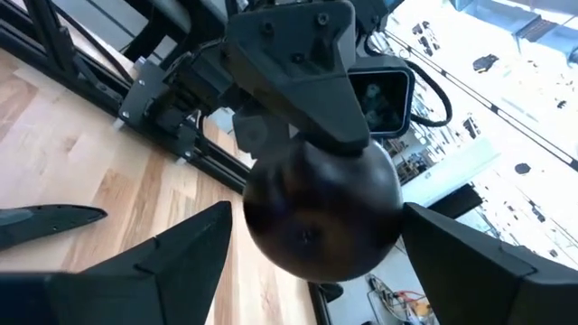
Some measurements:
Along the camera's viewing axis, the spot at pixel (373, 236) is 0.09 meters out.
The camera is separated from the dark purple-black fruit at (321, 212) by 0.09 meters.
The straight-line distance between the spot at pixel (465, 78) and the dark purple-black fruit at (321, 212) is 5.38 meters.
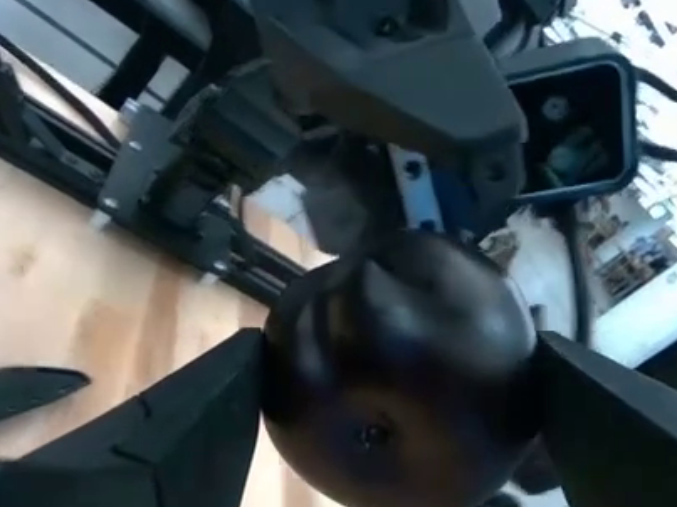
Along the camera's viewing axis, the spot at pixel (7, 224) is 0.38 meters out.
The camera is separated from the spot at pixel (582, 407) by 0.08 meters.
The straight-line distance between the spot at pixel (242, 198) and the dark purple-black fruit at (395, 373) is 0.54 meters.
